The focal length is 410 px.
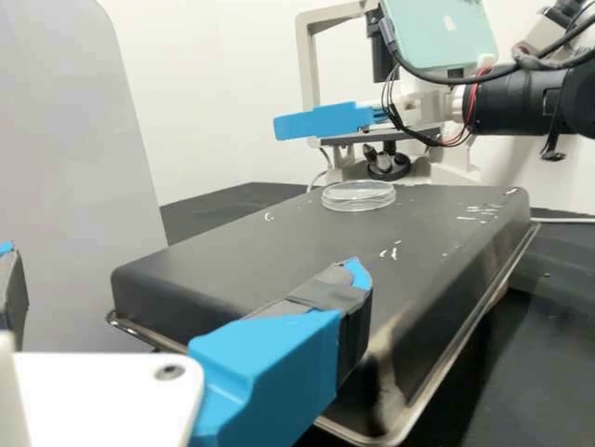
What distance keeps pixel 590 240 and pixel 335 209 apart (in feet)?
1.145

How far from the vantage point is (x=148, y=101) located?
1001 millimetres

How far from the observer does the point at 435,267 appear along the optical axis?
286 mm

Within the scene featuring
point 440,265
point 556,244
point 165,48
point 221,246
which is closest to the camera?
point 440,265

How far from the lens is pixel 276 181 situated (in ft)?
3.739

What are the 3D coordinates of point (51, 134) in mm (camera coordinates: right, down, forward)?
(-195, -72, 337)

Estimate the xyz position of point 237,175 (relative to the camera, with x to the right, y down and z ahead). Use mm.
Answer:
(-168, -144, 1202)

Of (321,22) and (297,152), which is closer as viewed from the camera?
(321,22)

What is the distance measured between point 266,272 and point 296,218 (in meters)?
0.133

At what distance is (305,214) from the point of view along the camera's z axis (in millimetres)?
445

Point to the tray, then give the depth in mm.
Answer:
[279,251], 348 mm

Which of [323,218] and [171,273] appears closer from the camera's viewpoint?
[171,273]

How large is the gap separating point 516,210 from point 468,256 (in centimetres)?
14.1

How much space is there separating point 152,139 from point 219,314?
850 millimetres

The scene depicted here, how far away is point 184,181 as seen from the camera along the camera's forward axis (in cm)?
109.6

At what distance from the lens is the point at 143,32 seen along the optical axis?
0.973m

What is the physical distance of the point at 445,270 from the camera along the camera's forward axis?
0.285 meters

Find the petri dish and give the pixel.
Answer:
[358,196]

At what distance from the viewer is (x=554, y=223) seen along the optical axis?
616 millimetres
